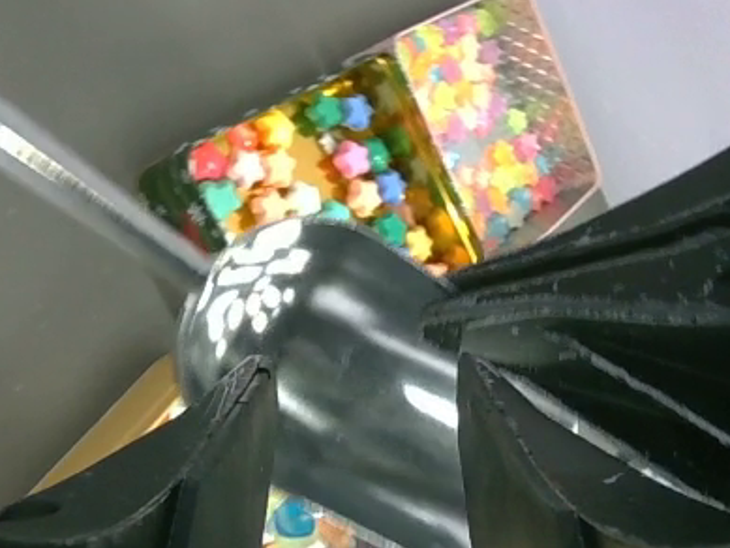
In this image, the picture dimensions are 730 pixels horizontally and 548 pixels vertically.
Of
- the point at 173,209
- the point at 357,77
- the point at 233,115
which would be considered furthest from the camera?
the point at 357,77

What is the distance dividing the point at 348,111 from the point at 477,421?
368 millimetres

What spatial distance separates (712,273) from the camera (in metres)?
0.12

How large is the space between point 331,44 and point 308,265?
360 mm

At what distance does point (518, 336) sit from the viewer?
0.520 ft

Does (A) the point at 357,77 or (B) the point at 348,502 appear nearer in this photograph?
(B) the point at 348,502

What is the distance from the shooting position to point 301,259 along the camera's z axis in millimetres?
158

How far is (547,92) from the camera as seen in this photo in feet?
1.97

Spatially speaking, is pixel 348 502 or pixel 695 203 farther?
pixel 348 502

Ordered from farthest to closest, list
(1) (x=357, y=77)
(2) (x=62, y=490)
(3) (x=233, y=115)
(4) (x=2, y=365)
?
(1) (x=357, y=77), (3) (x=233, y=115), (4) (x=2, y=365), (2) (x=62, y=490)

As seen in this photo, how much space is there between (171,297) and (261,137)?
0.350 feet

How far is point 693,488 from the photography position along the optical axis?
153 mm

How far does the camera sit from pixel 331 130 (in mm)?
463

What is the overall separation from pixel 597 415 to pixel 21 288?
0.897 feet

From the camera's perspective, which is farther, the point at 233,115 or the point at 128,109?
the point at 233,115

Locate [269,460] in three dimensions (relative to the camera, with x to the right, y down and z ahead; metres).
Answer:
(-0.018, 0.036, 0.140)

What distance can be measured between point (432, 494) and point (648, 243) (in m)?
0.07

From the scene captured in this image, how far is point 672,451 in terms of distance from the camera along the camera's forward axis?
157mm

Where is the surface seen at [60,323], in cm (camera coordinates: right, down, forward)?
(-14.5, 2.4, 34.6)

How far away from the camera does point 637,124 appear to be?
68.7cm

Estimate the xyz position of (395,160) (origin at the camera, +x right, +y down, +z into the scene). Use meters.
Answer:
(0.020, -0.076, 0.493)

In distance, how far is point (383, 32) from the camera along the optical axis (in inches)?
20.50

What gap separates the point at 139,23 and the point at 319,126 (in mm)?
119
